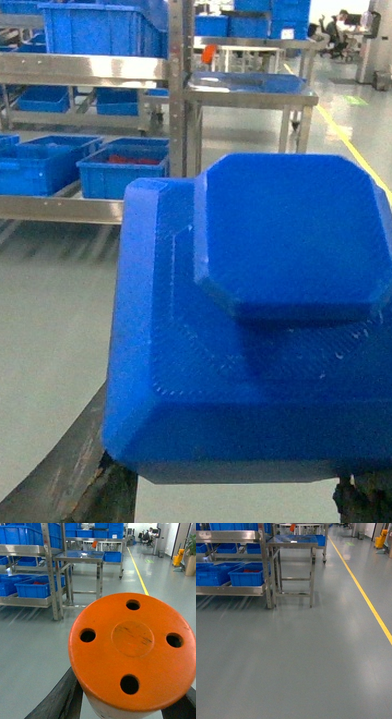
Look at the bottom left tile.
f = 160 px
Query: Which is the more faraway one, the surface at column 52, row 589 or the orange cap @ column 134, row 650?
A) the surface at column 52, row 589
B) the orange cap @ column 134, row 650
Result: A) the surface at column 52, row 589
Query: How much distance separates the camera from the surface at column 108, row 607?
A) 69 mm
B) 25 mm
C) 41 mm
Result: A) 69 mm
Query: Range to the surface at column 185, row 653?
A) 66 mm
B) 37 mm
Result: A) 66 mm
